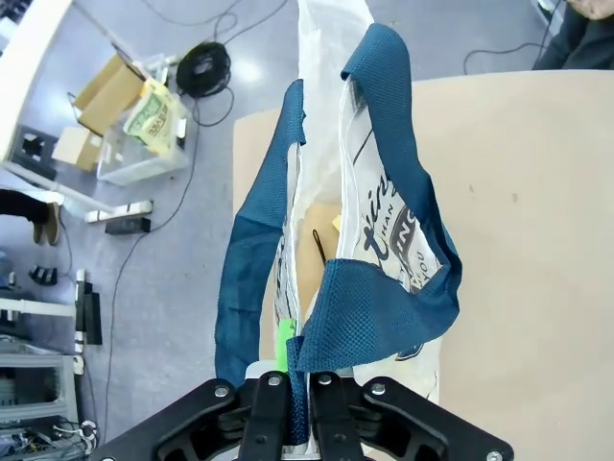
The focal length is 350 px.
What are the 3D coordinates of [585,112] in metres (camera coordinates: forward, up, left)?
(0.368, 0.199, -0.399)

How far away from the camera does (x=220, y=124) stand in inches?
63.86

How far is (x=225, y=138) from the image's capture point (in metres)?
1.594

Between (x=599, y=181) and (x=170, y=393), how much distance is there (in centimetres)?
173.3

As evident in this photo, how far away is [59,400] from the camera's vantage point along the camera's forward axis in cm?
149.0

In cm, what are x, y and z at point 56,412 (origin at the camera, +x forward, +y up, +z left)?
(144.7, -94.8, 149.4)

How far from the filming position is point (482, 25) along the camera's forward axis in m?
1.275

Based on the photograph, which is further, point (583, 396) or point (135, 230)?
point (135, 230)

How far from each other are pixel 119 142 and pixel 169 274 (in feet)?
2.827

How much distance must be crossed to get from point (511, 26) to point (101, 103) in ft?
7.276

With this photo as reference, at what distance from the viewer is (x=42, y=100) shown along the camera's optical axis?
2.271 meters

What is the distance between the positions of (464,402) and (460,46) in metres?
1.519

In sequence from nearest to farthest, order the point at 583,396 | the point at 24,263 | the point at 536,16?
the point at 583,396
the point at 536,16
the point at 24,263

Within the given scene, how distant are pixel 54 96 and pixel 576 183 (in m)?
3.431

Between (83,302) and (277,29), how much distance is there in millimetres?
1859

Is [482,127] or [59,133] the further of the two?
[59,133]

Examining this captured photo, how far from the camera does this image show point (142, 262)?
1621mm

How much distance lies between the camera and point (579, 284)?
344 millimetres

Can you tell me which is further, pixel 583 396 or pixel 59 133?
pixel 59 133

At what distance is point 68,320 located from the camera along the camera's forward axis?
1743 mm

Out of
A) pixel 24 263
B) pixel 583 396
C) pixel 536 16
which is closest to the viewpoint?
pixel 583 396

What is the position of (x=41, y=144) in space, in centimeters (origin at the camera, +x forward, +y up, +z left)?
(209.4, 84.1, 219.7)

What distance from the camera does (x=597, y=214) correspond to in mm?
348
